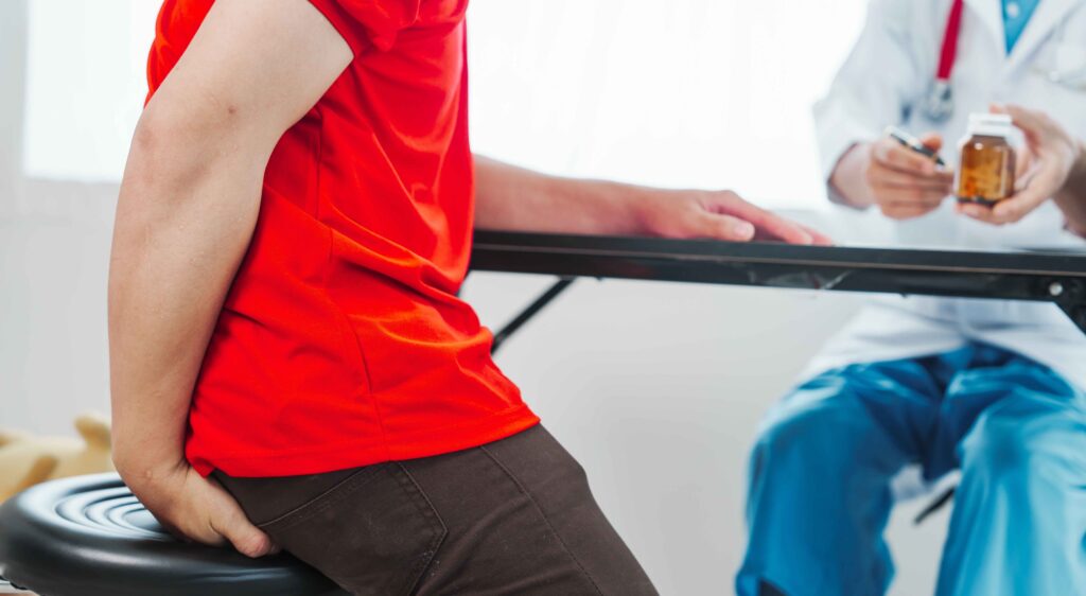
is the brown pill bottle at (986, 161) thinner than 0.02 metres across
(1) No (2) Yes
(1)
real length of the brown pill bottle at (986, 161)?
(1) 0.09 metres (2) 0.06 metres (3) 0.14 metres
(1)
How far is the brown pill bottle at (986, 161) from me, looking through this camera?
(1) 1.78 metres (2) 3.45 metres
(1)
